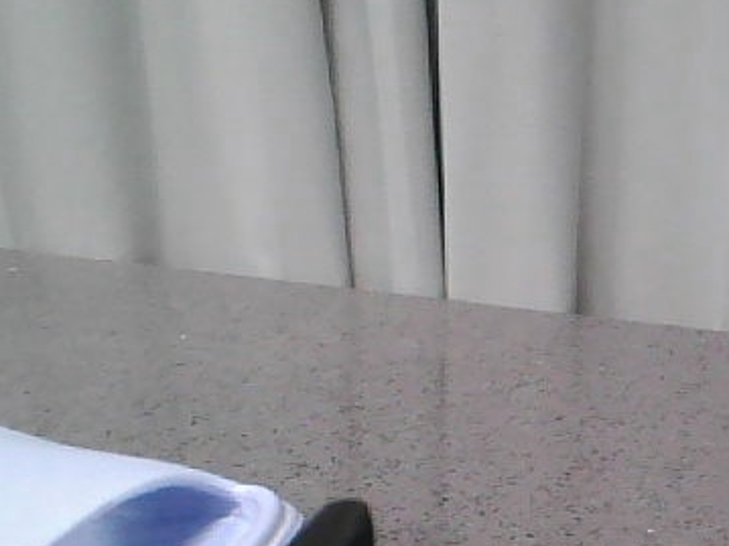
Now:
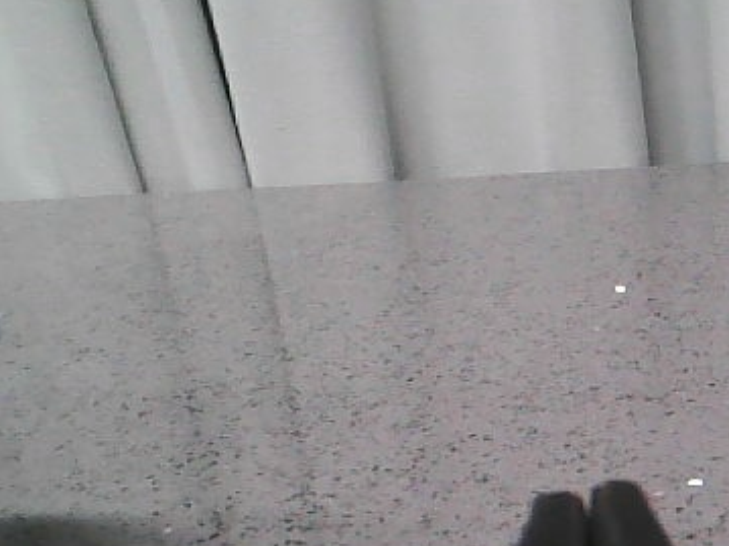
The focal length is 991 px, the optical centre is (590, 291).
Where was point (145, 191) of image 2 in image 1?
[352, 286]
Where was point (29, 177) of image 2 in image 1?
[256, 256]
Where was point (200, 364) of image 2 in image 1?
[402, 502]
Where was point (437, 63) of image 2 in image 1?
[633, 212]
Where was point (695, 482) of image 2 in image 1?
out of view
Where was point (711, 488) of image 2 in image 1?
out of view
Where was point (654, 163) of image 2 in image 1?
out of view
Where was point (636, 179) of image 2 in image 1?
out of view
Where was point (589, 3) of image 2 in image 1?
out of view
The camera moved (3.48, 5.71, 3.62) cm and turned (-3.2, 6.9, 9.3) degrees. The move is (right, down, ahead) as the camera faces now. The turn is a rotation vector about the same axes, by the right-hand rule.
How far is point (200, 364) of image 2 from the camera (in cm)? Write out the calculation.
In image 1: (402, 502)
Lens distortion: small
Without the rotation = (402, 502) rotated by (3.2, -6.9, -9.3) degrees = (312, 488)
Parallax in y = 488 - 364 = 124 px
Pixels from centre = 488 - 291 = 197 px
Depth = (focal length * move down - pixels from centre * move ahead) / parallax = (991 * 5.71 - 197 * 3.62) / 124 = (5658.61 - 713.14) / 124 = 4945.47 / 124 = 39.9 cm
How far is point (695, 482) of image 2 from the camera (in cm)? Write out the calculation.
In image 1: out of view, so can't triangulate
Depth by eye ≈ 29.6 cm
